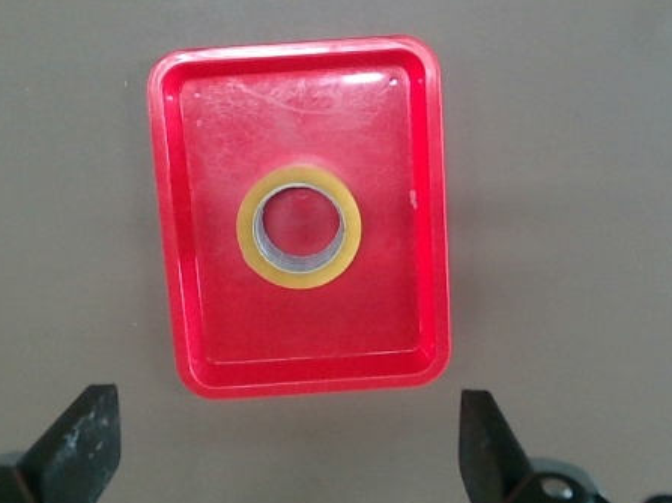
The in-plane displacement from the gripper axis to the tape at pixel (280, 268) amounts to 34 mm left and 54 mm down.
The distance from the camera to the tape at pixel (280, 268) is 539 mm.
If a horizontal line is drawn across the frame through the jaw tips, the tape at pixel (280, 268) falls above it.
